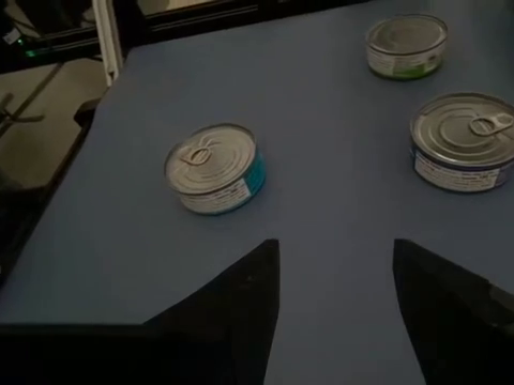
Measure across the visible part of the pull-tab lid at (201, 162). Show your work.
Real size ≈ 8.1 cm
Endpoints: (168, 180), (253, 137)
Apparent size = sqrt((253 - 168)^2 + (180 - 137)^2) = 95 px
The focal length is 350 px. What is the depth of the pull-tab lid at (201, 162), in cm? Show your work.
Depth = focal length * real size / apparent size = 350 * 8.1 / 95 = 29.8 cm
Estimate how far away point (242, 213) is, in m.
0.295
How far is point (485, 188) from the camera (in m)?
0.256
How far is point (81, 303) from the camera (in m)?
0.268
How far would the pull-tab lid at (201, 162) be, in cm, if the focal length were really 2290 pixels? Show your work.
Depth = focal length * real size / apparent size = 2290 * 8.1 / 95 = 195.3 cm
